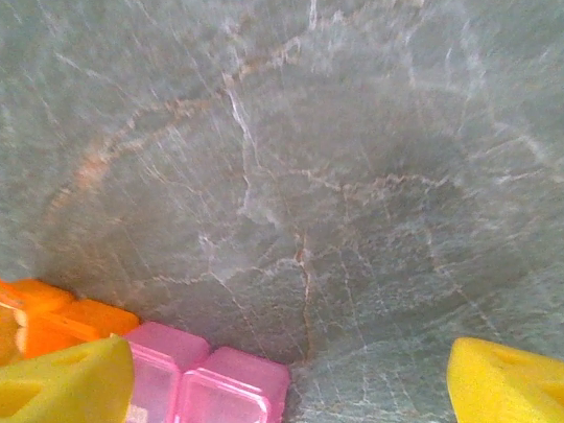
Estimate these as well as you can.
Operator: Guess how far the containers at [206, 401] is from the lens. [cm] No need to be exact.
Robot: 12 cm
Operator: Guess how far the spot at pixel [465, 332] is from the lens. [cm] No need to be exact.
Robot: 11 cm
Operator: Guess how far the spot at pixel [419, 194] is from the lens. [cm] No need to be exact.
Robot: 12 cm
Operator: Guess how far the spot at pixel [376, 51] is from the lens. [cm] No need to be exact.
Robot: 12 cm
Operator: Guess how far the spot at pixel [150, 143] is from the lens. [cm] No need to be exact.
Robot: 14 cm
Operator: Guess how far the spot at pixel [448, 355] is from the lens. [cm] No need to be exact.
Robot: 12 cm
